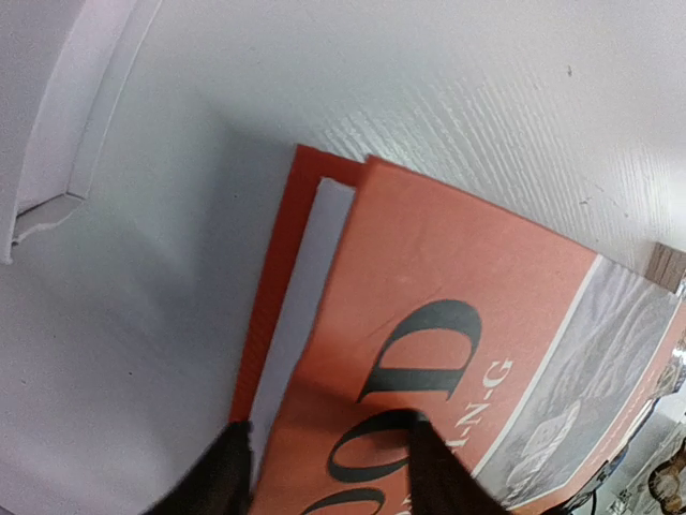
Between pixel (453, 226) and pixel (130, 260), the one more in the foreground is pixel (453, 226).
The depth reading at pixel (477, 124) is 5 in.
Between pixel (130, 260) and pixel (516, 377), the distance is 5 in.
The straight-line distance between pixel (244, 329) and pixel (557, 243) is 4 in.
